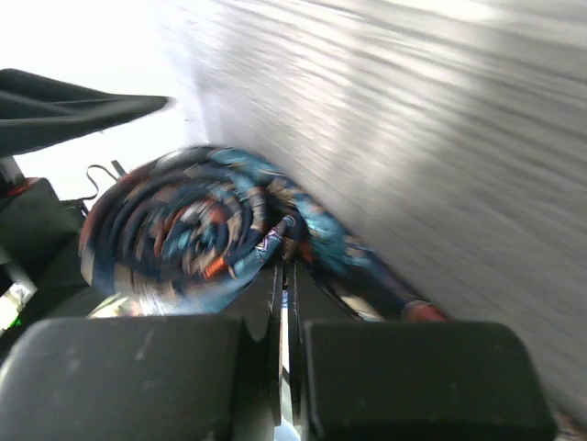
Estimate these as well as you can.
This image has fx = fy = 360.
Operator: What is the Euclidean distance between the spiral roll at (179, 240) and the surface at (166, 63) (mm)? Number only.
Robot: 105
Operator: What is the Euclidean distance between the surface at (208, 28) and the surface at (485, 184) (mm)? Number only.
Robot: 110
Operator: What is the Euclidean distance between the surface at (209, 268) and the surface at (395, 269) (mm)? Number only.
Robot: 62
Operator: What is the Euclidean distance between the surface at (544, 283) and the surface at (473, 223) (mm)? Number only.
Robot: 17
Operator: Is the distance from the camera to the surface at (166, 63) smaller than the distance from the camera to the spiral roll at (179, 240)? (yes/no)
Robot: no
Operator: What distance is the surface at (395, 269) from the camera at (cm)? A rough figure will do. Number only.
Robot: 11
